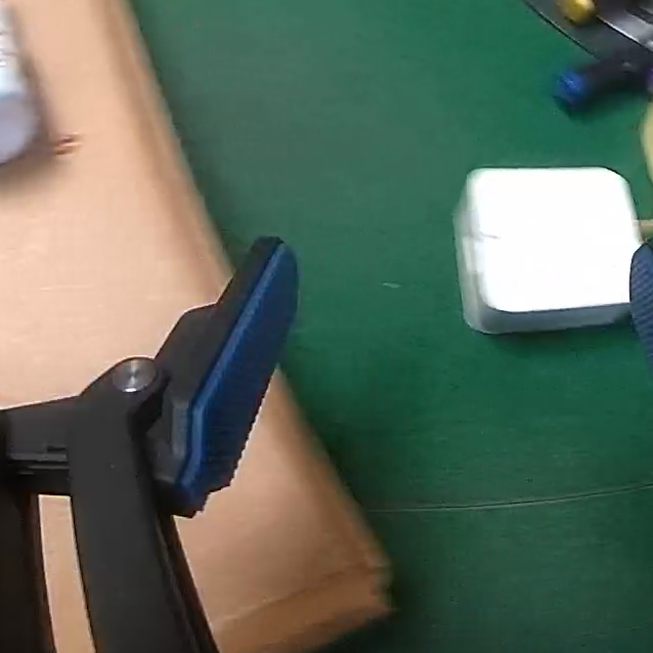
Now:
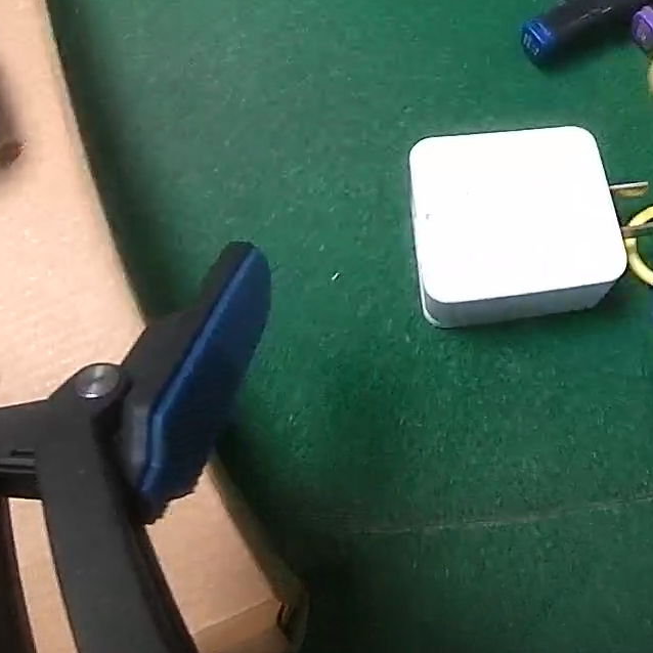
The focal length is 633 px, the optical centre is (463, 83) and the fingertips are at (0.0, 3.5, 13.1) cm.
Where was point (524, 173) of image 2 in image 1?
[566, 204]
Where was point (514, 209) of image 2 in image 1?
[561, 236]
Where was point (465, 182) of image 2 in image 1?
[522, 210]
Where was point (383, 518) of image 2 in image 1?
[431, 499]
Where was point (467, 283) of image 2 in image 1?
[523, 296]
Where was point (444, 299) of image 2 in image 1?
[501, 308]
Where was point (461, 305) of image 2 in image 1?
[512, 315]
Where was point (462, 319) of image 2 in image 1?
[509, 327]
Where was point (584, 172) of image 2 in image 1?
[614, 208]
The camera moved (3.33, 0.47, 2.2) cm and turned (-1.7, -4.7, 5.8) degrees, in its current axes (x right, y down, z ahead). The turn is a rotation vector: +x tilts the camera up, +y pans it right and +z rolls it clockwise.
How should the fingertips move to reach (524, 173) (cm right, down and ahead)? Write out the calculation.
Match in image 1: (566, 204)
Lens distortion: small
Without the rotation = (566, 204) rotated by (1.7, 4.7, -5.8) degrees = (630, 173)
Shift in x = 630 − 524 = 106 px
Pixels from centre = 630 − 463 = 167 px
Depth = (focal length × move right − pixels from centre × move ahead) ÷ shift = (633 × 3.33 − 167 × 2.2) ÷ 106 = (2107.89 − 367.4) ÷ 106 = 1740.49 ÷ 106 = 16.4 cm
Right of the camera = (x − centre x) × depth ÷ focal length = (524 − 463) × 16.4 ÷ 633 = 1.6 cm
Down from the camera = (y − centre y) × depth ÷ focal length = (173 − 83) × 16.4 ÷ 633 = 2.3 cm
Offset = (right, down, depth) − fingertips = (1.6, 2.3, 16.4) − (0.0, 3.5, 13.1) = (1.6, -1.2, 3.3) cm
Would closing now pinch that exact spot? no
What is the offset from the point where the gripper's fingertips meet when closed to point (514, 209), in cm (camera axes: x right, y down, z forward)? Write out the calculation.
Match in image 1: (561, 236)
Lens distortion: small
Without the rotation = (561, 236) rotated by (1.7, 4.7, -5.8) degrees = (628, 205)
Shift in x = 628 − 514 = 114 px
Pixels from centre = 628 − 463 = 165 px
Depth = (focal length × move right − pixels from centre × move ahead) ÷ shift = (633 × 3.33 − 165 × 2.2) ÷ 114 = (2107.89 − 363) ÷ 114 = 1744.89 ÷ 114 = 15.3 cm
Right of the camera = (x − centre x) × depth ÷ focal length = (514 − 463) × 15.3 ÷ 633 = 1.2 cm
Down from the camera = (y − centre y) × depth ÷ focal length = (209 − 83) × 15.3 ÷ 633 = 3.0 cm
Offset = (right, down, depth) − fingertips = (1.2, 3.0, 15.3) − (0.0, 3.5, 13.1) = (1.2, -0.5, 2.2) cm
Would closing now pinch that exact spot? no
